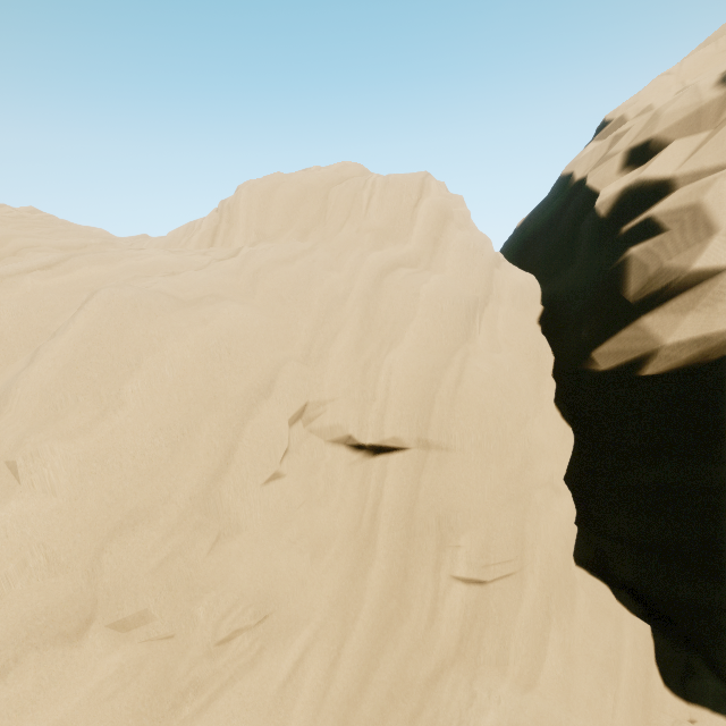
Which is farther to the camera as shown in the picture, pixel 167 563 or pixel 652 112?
pixel 652 112

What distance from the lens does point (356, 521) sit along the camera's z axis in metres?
8.00

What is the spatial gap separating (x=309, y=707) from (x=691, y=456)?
987cm

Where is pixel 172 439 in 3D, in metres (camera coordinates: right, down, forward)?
(-3.24, 1.31, 6.20)

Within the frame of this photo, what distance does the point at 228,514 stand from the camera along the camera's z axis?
650 cm

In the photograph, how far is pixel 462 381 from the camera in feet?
26.0

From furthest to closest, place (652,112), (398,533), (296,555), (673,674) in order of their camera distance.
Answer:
(652,112), (673,674), (398,533), (296,555)

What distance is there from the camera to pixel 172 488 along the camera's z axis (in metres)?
6.01

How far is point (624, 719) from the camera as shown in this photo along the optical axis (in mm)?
8445

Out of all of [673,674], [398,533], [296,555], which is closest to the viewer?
[296,555]

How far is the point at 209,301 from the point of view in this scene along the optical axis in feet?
25.1

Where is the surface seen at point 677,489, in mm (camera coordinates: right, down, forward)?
(7683, 3087, 8859)

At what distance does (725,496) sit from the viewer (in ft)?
27.2

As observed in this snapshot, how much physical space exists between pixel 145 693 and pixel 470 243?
10.9 m

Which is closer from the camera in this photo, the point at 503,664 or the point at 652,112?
the point at 503,664

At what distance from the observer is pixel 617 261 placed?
28.6ft

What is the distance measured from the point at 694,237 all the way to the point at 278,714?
455 inches

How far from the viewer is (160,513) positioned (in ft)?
19.0

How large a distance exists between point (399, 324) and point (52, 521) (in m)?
7.08

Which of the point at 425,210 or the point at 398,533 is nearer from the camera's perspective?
the point at 398,533

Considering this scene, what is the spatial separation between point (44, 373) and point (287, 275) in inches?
197

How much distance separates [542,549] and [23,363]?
33.9ft

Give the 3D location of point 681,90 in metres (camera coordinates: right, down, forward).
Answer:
(9.05, -7.76, 10.32)
